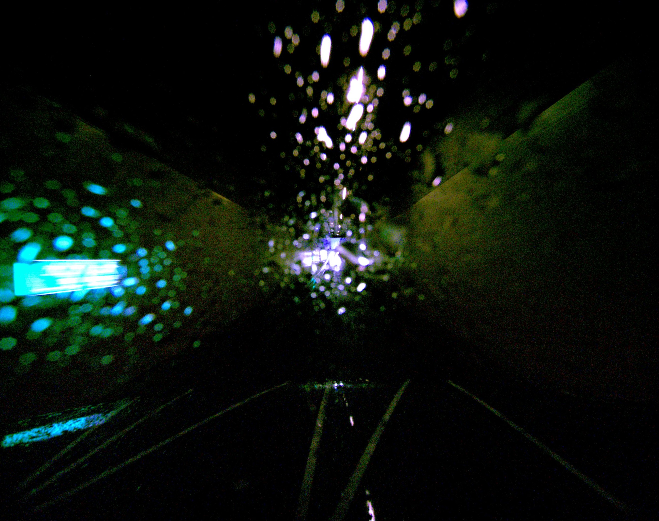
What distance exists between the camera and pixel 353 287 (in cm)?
1299

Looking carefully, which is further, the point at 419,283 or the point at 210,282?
the point at 419,283

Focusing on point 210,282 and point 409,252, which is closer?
point 210,282

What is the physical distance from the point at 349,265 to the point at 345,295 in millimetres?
22178

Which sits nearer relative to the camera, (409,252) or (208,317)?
(208,317)

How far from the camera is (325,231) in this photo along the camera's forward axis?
1245 inches

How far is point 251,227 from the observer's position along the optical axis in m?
7.20

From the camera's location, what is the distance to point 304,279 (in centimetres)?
1748

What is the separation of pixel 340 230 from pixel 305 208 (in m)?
16.9

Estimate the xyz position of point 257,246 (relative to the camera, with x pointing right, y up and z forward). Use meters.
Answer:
(-2.46, 0.56, 7.75)

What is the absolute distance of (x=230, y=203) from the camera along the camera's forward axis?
227 inches

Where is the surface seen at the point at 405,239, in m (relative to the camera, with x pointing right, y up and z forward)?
(2.35, 0.75, 7.27)

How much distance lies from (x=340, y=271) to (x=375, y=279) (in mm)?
10277

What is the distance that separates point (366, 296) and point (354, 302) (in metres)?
1.46

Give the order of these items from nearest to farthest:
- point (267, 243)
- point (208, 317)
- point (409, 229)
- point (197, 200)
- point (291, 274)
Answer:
point (197, 200) < point (208, 317) < point (409, 229) < point (267, 243) < point (291, 274)

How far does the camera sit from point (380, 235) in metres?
11.3

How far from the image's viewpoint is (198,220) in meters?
4.46

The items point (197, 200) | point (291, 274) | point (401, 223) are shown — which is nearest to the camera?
point (197, 200)

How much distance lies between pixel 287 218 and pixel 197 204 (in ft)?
27.5

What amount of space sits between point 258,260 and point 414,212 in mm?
5171

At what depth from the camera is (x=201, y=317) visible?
4.48 metres

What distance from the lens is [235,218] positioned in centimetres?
597

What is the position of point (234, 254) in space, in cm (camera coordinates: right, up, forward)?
(-250, 24, 602)
